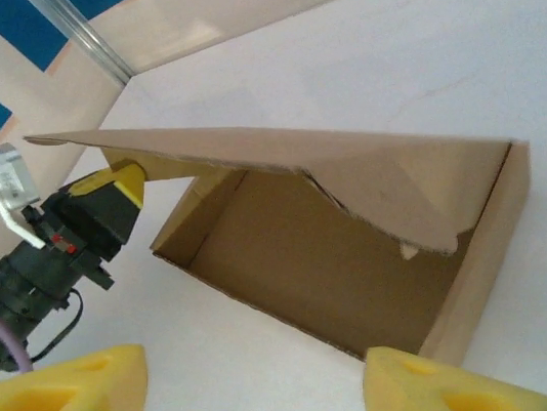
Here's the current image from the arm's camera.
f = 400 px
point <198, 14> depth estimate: 28.6 inches
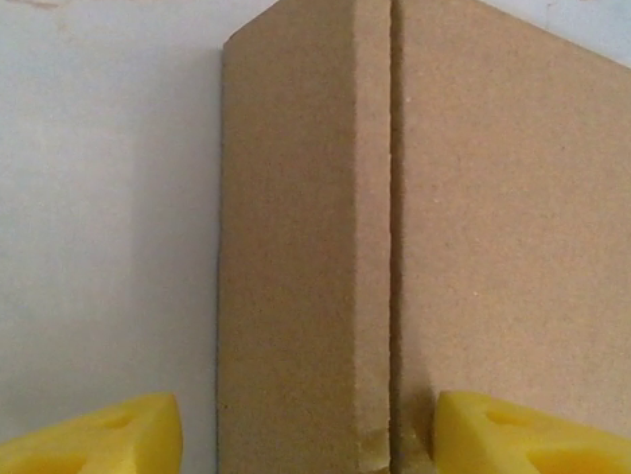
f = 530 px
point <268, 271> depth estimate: 4.0 inches
